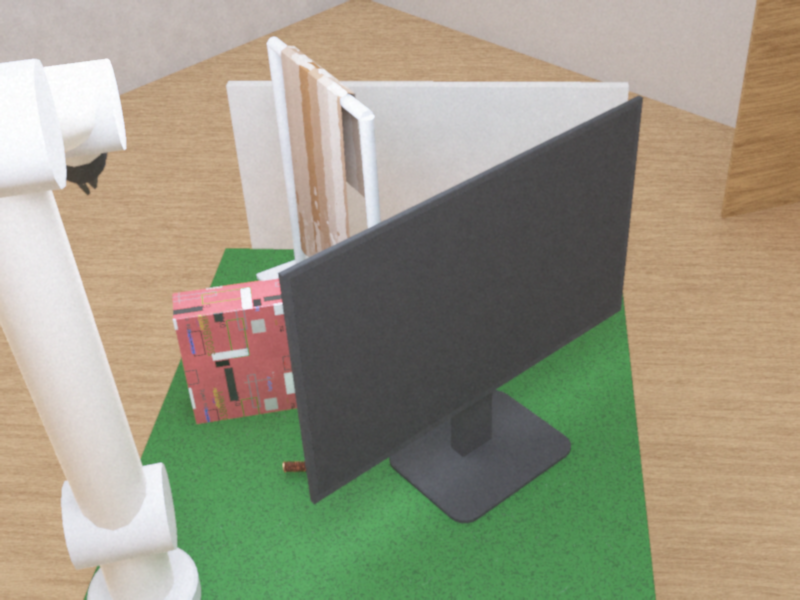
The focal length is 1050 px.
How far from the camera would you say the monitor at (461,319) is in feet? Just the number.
4.3
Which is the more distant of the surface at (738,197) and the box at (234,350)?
surface at (738,197)
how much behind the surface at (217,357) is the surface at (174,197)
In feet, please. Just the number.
6.8
